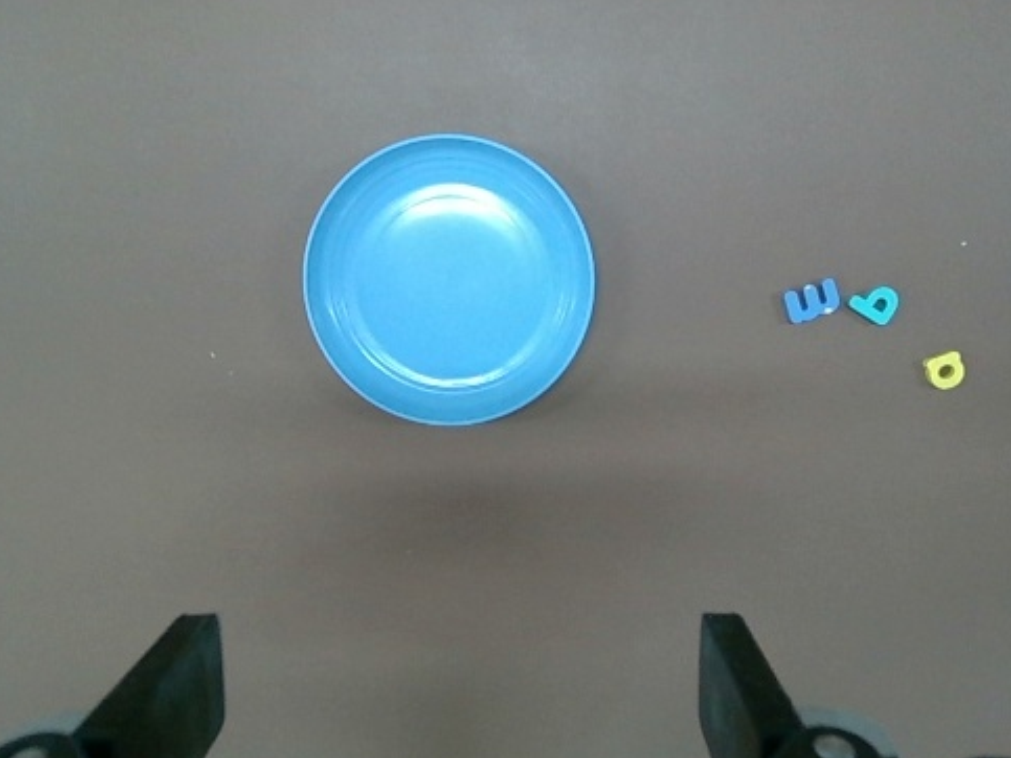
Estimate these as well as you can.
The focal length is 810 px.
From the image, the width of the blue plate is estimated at 7.8 inches.
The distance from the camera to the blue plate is 22.2 inches.
